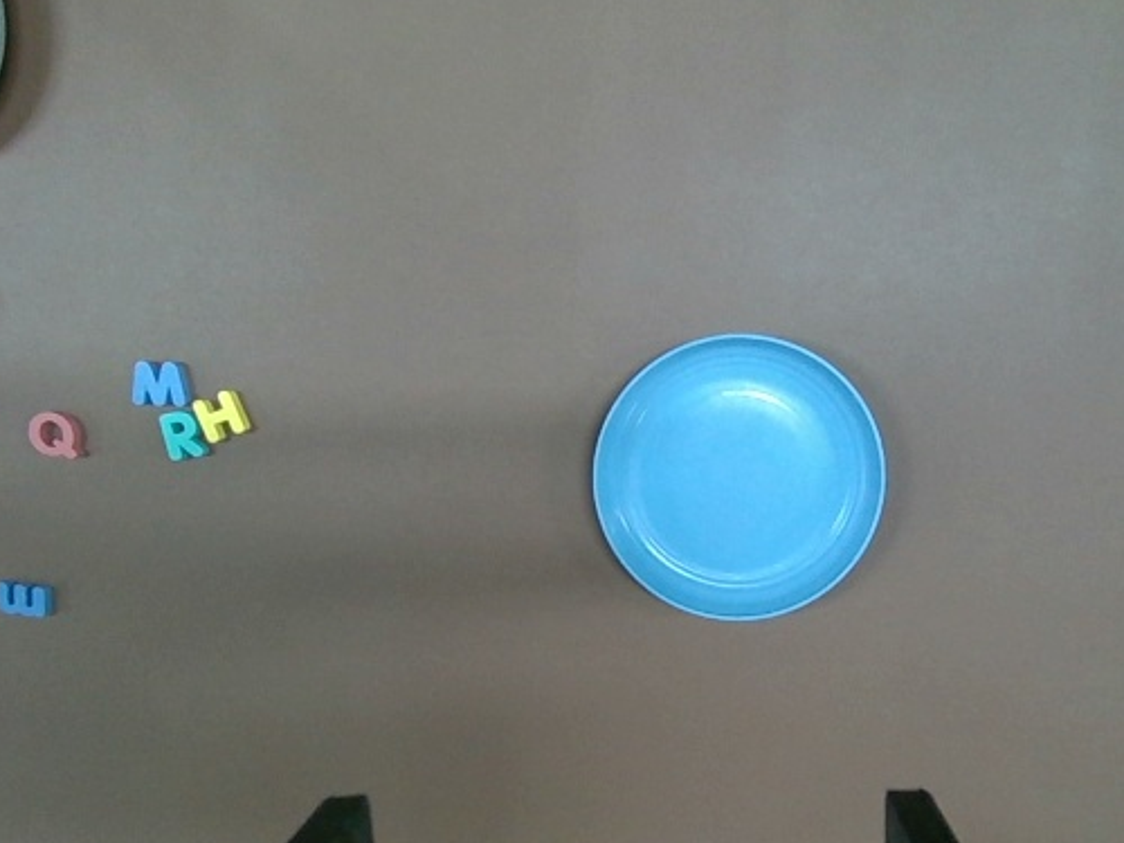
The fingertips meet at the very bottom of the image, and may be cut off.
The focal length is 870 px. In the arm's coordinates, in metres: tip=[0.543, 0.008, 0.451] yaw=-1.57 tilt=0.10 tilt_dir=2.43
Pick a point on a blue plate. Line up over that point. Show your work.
Blue plate: pixel (740, 470)
Where the gripper would land: (708, 449)
Offset right in the picture ~ 0.023 m
Offset up in the picture ~ -0.015 m
Picture right, in the arm's axes = (cos(yaw), sin(yaw)) = (cos(-1.57), sin(-1.57)) = (0.001, -1.000)
Picture up, in the arm's axes = (-sin(yaw), cos(yaw)) = (1.000, 0.001)
Move = offset right * picture right + offset up * picture up = 0.023 * (0.001, -1.000) + (-0.015) * (1.000, 0.001) = (-0.015, -0.023) m
Goal = tip + move = (0.543, 0.008) + (-0.015, -0.023) = (0.528, -0.015) m
Distance to move = sqrt((-0.015)**2 + (-0.023)**2) = 0.027 m
Already lined up (within 0.02 m)? 0.027 >= 0.02, so no
